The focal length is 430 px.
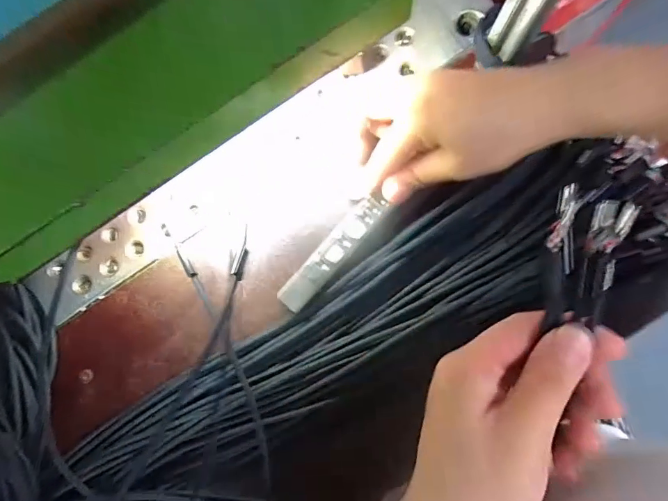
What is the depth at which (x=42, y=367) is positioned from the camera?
12.10 inches

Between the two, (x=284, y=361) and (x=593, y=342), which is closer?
(x=593, y=342)

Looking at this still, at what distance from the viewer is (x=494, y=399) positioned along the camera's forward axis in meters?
0.184

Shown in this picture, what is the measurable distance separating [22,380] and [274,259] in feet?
0.634

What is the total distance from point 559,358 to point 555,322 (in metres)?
0.016

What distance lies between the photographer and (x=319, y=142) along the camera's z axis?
33.0 cm

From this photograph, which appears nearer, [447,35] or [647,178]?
[647,178]

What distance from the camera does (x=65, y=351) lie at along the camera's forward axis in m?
0.317

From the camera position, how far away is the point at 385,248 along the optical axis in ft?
0.976

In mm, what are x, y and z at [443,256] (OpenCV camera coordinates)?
(77, 4, 300)

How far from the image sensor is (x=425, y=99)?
0.241 m

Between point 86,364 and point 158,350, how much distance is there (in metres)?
0.056

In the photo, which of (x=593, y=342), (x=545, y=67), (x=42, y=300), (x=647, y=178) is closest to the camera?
(x=593, y=342)

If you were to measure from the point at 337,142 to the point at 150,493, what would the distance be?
0.281 meters

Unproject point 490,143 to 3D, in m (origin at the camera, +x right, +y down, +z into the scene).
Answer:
(0.085, -0.058, 0.233)

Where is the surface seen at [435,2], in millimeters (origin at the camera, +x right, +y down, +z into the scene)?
(76, -186, 321)

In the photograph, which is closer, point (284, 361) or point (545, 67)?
point (545, 67)

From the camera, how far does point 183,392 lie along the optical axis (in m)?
0.287

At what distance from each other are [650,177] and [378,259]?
0.182 meters

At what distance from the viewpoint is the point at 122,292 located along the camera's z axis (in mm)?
321

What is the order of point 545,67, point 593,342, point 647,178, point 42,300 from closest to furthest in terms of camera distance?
point 593,342, point 545,67, point 647,178, point 42,300

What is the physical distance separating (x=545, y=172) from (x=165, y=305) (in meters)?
0.288

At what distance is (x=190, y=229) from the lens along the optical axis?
1.068 ft
